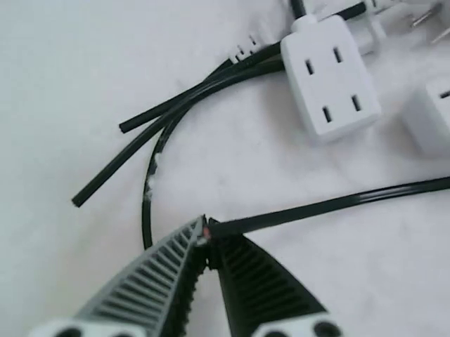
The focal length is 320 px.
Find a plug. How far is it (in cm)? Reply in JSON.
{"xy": [332, 88], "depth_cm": 13.6}
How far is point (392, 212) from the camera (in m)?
0.135
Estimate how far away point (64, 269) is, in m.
0.163
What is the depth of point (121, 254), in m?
0.157
